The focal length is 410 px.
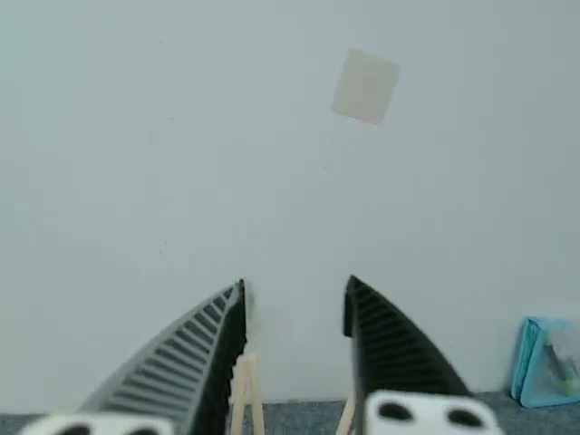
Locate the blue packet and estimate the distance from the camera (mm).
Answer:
(548, 359), 530 mm

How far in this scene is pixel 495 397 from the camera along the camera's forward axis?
51.4 cm

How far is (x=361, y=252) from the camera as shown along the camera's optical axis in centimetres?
43.5

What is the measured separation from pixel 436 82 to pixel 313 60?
0.12 metres

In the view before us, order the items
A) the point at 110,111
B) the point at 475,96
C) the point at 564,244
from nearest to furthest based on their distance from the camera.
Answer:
the point at 110,111, the point at 475,96, the point at 564,244

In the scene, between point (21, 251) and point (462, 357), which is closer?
point (21, 251)

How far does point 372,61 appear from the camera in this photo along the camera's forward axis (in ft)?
1.21

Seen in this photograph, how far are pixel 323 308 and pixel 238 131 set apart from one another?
0.697 feet

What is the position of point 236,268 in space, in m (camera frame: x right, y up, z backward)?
(-0.051, -0.049, -0.404)

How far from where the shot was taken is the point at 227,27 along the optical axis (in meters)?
0.33

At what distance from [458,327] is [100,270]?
1.364ft

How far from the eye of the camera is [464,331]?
516 mm

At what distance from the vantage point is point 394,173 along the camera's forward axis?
1.356 ft

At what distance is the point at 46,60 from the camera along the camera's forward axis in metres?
0.30

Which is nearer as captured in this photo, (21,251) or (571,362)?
(21,251)

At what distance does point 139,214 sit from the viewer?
1.187 feet

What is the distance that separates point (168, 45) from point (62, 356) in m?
0.30

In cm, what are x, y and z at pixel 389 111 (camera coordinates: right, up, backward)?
(9.5, 10.3, -38.9)
